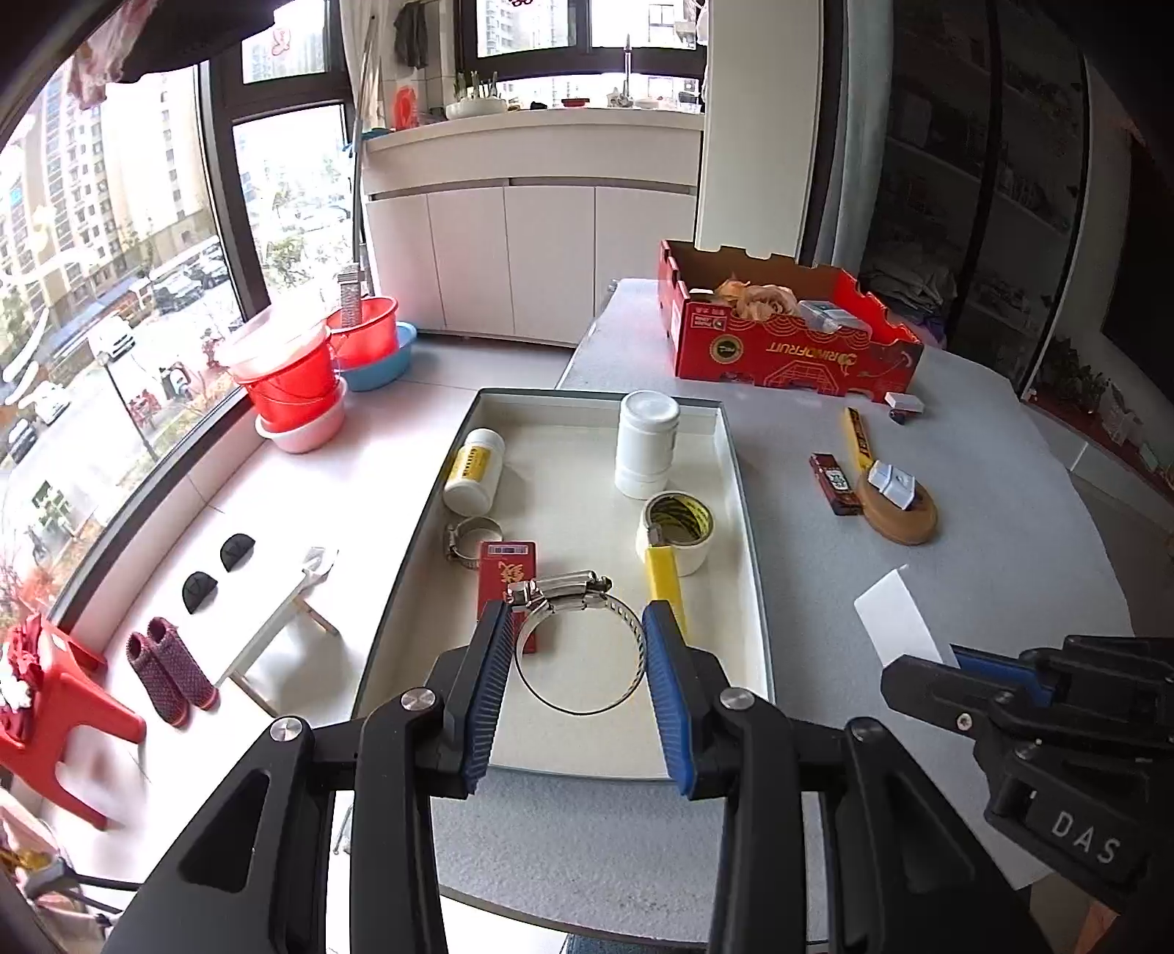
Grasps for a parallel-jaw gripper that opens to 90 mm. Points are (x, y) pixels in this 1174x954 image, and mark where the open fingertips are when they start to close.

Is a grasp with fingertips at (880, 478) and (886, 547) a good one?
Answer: Yes

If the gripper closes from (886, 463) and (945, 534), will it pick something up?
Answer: No

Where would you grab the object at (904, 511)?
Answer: [[855, 473], [919, 550]]

